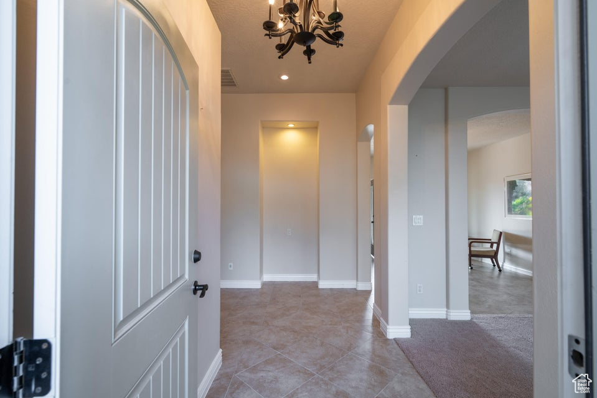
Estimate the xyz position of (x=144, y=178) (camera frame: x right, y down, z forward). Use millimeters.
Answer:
(-467, -63, 792)

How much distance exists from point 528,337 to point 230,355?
9.63ft

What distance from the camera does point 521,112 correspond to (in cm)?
341

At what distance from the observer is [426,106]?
10.6 feet

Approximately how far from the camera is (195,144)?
1.29 metres

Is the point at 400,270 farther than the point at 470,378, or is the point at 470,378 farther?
the point at 400,270

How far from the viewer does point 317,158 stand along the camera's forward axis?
457 cm

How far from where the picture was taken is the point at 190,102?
47.7 inches

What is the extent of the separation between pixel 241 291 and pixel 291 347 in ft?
5.85

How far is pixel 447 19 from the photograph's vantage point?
5.18 ft

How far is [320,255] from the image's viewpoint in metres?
4.20

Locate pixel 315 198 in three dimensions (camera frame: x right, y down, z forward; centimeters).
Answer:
(32, -1, 474)

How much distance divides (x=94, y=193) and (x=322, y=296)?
364 cm

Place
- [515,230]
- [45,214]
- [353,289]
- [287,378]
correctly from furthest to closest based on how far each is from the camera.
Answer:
1. [515,230]
2. [353,289]
3. [287,378]
4. [45,214]

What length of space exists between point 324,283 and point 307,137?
255 cm

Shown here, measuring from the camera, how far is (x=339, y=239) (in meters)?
4.21

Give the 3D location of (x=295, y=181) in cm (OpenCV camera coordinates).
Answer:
(-6, -31, 476)

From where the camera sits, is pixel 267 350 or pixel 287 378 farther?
pixel 267 350

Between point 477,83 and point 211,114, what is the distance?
3.10 meters

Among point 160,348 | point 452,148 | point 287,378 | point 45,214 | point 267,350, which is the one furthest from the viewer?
point 452,148

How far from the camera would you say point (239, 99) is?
4.20 metres

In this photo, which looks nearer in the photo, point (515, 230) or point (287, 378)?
point (287, 378)

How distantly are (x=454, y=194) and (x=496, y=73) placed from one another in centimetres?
141
